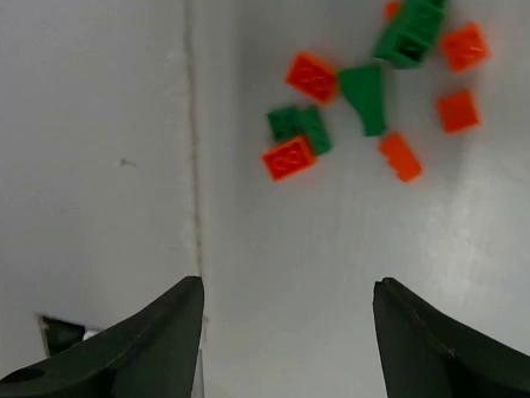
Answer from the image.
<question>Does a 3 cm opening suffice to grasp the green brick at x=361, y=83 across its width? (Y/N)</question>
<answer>Y</answer>
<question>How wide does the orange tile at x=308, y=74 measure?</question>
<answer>~1.6 cm</answer>
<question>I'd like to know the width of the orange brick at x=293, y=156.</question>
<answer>~1.5 cm</answer>
